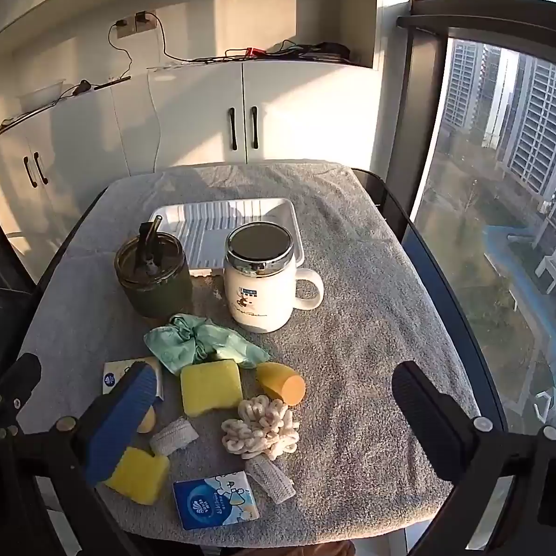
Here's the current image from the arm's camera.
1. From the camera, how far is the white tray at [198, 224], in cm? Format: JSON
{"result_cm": 54.1}
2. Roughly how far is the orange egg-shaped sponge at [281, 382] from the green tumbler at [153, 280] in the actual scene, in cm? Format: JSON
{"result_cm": 17.6}
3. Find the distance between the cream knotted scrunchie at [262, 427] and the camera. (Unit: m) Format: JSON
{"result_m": 0.266}
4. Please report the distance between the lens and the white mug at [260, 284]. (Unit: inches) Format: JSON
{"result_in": 12.1}
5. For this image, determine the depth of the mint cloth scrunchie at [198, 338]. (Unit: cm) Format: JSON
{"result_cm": 31.8}
